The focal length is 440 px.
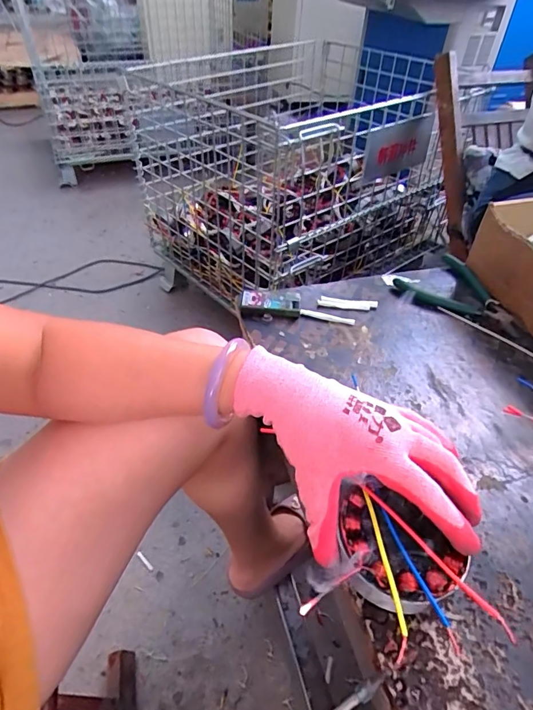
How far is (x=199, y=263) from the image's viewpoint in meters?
1.29

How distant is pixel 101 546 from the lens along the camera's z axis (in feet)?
1.20

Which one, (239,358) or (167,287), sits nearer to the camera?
(239,358)

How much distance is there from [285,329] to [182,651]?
0.60 m

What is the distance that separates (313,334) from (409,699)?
0.32m

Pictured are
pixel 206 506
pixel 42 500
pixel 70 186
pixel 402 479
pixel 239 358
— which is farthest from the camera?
pixel 70 186

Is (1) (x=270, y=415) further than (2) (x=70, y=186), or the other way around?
(2) (x=70, y=186)

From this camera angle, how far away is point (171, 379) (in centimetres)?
32.0

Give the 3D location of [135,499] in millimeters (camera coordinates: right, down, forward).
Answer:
(-110, 122, 372)

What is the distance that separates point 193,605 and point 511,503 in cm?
64.5

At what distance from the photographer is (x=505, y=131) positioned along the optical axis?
114.8cm

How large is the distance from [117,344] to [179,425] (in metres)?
0.08

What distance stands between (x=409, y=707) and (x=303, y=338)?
315 millimetres

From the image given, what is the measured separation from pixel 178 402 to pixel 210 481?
16.7 cm

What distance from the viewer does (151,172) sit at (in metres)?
1.29

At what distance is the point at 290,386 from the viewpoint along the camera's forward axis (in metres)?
0.30

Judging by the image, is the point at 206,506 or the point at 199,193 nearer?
the point at 206,506

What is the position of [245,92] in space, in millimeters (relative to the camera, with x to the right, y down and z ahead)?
(-76, -935, 1579)

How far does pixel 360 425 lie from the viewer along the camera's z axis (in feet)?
0.94

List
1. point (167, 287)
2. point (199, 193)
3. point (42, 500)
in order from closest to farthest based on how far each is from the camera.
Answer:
1. point (42, 500)
2. point (199, 193)
3. point (167, 287)

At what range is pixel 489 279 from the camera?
0.56 meters

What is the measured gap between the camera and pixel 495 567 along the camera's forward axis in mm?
316

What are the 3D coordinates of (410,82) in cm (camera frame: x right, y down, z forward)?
(46.6, -88.3, 143.4)
